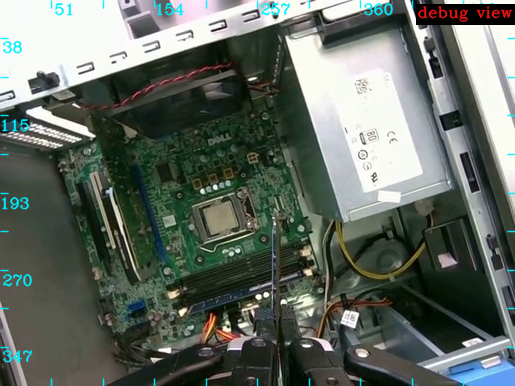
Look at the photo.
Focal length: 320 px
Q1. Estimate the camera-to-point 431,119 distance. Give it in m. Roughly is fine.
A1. 0.21

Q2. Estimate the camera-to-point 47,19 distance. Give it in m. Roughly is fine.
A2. 0.36

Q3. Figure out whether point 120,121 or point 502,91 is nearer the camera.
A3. point 502,91

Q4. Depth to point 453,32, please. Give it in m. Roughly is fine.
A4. 0.20

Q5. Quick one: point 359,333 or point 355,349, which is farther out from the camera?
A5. point 359,333

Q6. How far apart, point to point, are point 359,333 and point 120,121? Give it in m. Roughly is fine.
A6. 0.33

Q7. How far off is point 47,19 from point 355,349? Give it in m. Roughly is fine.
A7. 0.45

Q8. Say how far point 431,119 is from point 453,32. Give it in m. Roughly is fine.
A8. 0.05

